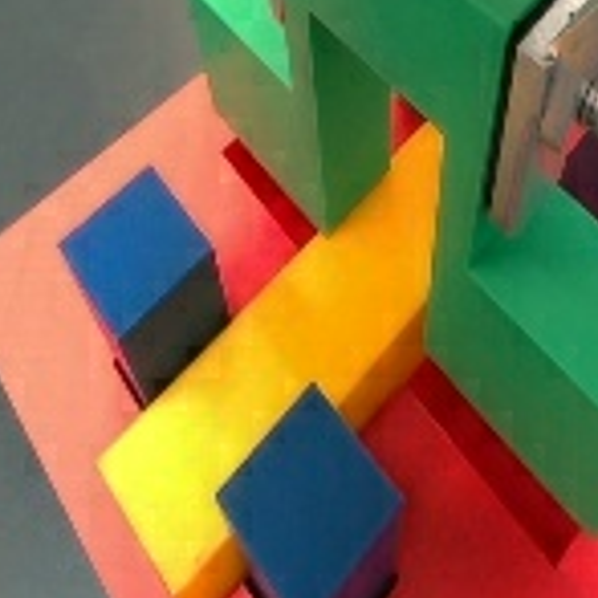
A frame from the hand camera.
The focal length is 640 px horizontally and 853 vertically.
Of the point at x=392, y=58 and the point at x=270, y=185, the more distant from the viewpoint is the point at x=270, y=185.
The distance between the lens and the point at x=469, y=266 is 14.2cm.
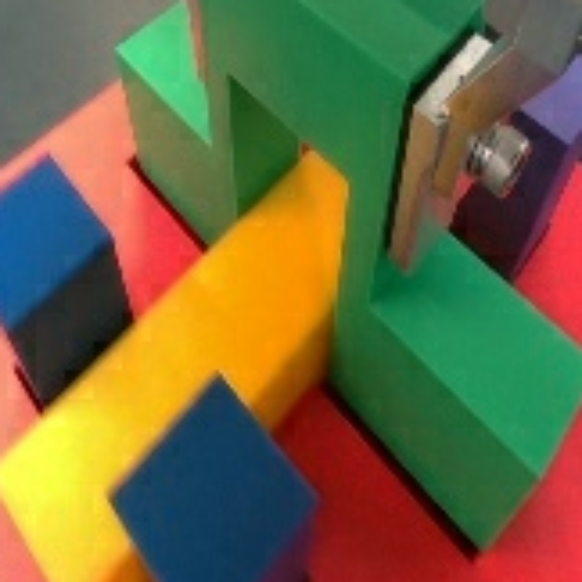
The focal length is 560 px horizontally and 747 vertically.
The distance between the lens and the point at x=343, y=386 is 18.3cm.
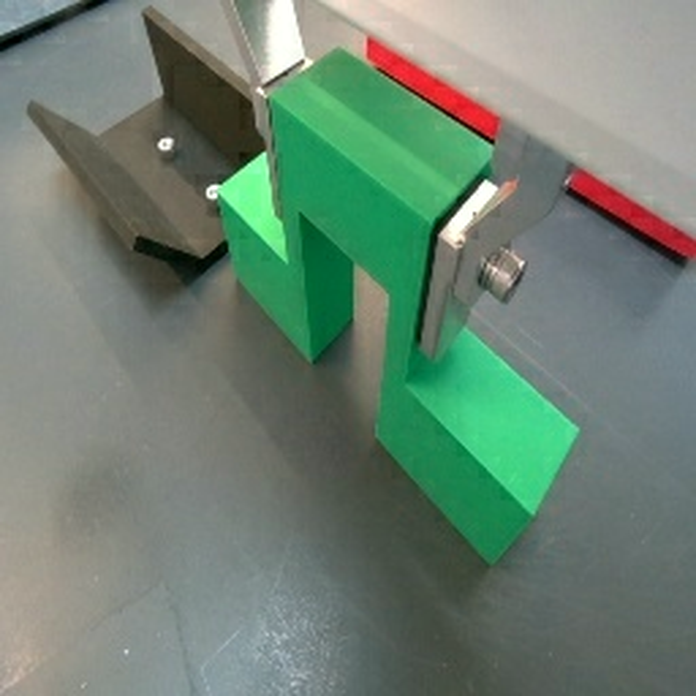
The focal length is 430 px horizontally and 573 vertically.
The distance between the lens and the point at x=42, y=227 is 24.9cm.
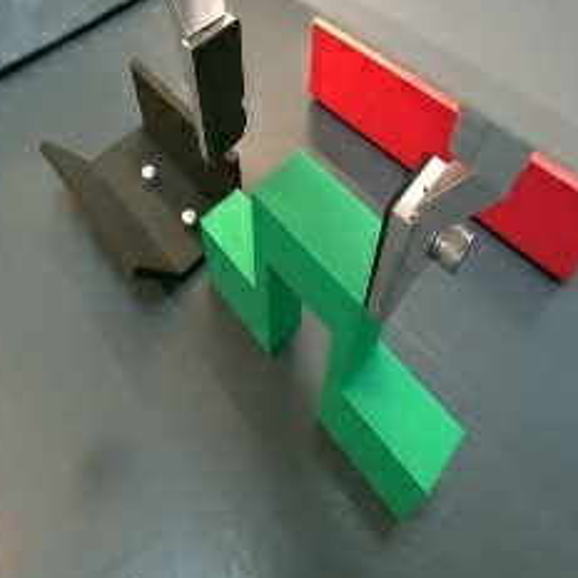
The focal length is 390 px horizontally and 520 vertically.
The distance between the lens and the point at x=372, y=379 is 18.9cm.
